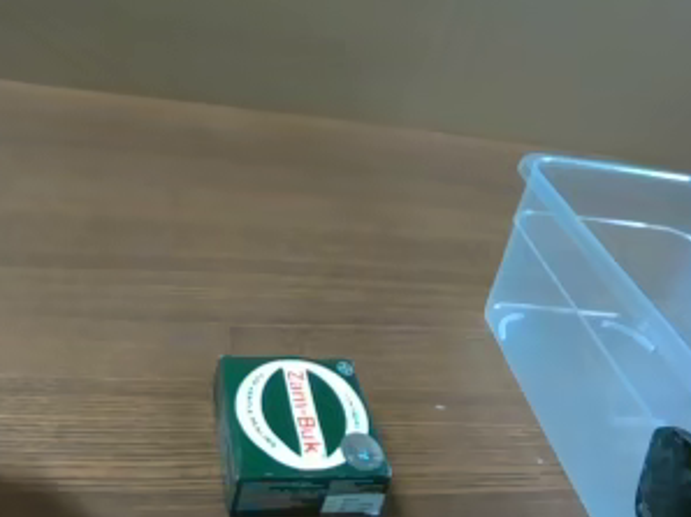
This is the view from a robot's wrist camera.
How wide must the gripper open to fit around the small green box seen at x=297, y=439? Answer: 6.3 cm
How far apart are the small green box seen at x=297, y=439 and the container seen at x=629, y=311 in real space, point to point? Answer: 14.4 cm
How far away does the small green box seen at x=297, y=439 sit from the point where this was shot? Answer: 29.5 cm
